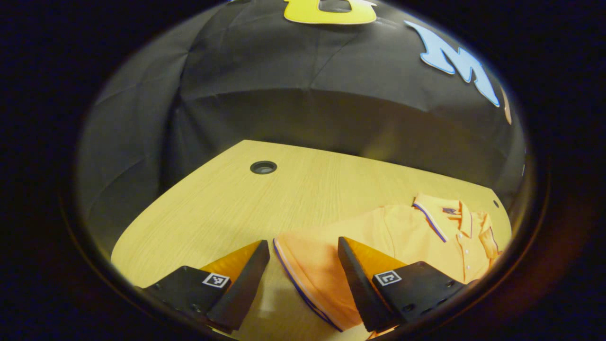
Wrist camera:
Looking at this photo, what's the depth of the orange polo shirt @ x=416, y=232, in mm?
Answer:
Looks like 168 mm.
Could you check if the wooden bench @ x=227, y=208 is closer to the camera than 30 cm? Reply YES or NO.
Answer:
YES
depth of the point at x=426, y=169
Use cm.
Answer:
It's 35.2 cm away.
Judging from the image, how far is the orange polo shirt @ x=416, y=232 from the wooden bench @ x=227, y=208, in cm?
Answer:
29.0 cm or so.
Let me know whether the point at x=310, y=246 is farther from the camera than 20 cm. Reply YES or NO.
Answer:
NO
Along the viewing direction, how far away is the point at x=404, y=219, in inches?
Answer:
Around 7.7 in.
